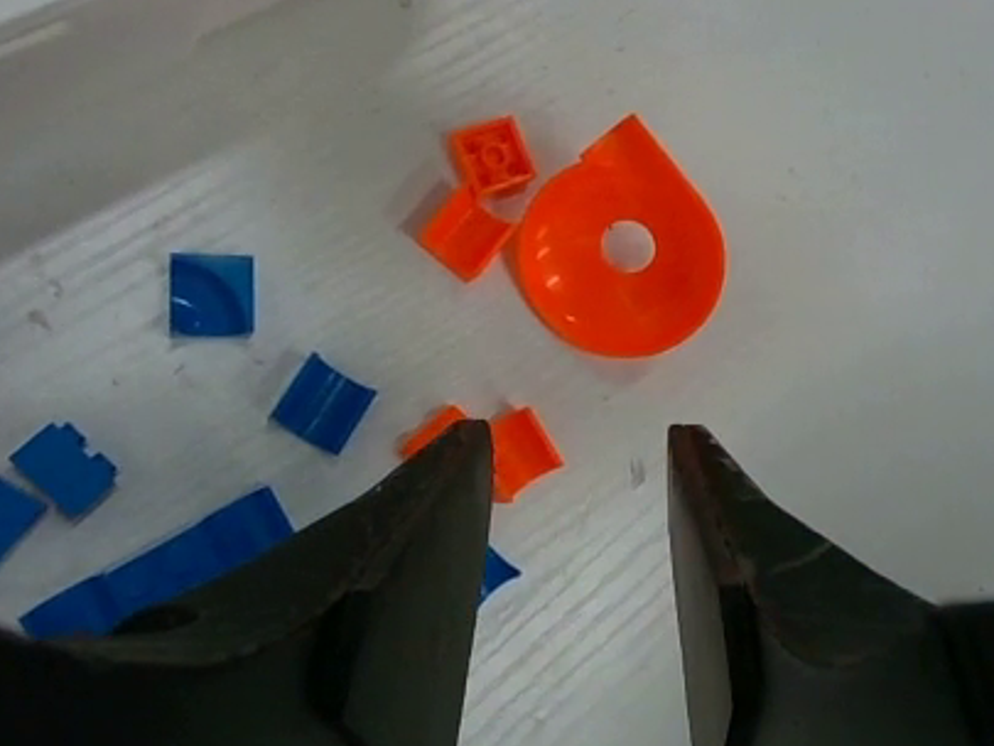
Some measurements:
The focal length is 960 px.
Give me the width of the rounded orange lego @ 609,312, please.
[A] 8.8 cm
[B] 2.4 cm
[C] 4.6 cm
[D] 1.2 cm
Answer:
C
Report the depth value at the rounded orange lego @ 609,312.
[A] 22.8 cm
[B] 155.6 cm
[C] 82.0 cm
[D] 43.3 cm
Answer:
A
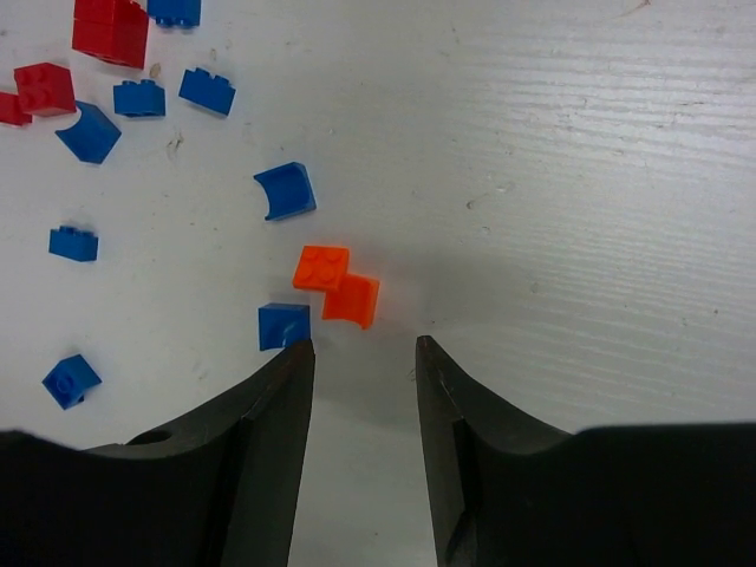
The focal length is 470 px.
Give me the width of the orange brick @ 321,271, please.
[A] 6.5 cm
[B] 1.6 cm
[C] 3.2 cm
Answer:
B
Report the depth value at the orange brick @ 321,271.
[A] 15.7 cm
[B] 7.5 cm
[C] 3.5 cm
Answer:
A
